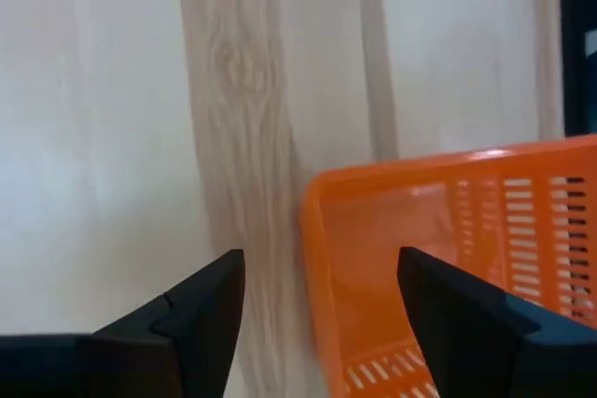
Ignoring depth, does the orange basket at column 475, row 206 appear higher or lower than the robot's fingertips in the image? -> higher
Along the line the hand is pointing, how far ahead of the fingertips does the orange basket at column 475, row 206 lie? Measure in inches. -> 4.3in
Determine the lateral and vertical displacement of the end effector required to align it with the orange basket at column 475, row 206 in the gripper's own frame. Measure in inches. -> right: 4.1in, then down: 0.8in
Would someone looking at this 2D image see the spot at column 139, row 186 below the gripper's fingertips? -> no
